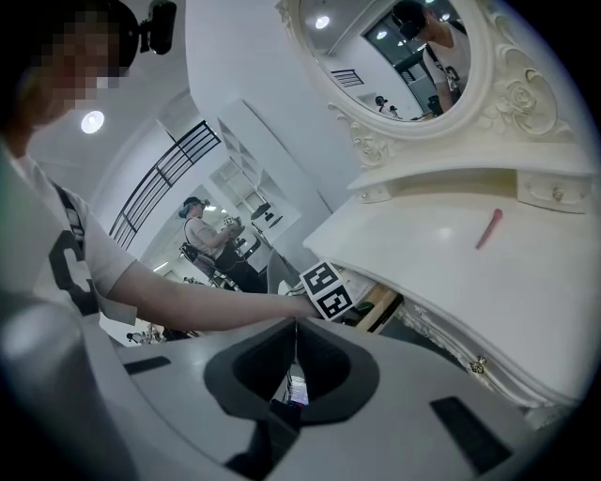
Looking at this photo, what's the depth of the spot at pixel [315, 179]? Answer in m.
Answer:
1.065 m from the camera.
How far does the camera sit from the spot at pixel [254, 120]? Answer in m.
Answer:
The camera is 0.917 m from the spot at pixel [254, 120].
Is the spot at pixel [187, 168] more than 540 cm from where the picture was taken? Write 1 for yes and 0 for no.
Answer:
0
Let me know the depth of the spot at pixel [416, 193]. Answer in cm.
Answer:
Around 36.3 cm.
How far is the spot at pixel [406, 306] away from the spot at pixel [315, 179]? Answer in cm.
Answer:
Approximately 104.7 cm.
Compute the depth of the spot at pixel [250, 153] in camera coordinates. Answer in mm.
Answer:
Maybe 1001 mm.
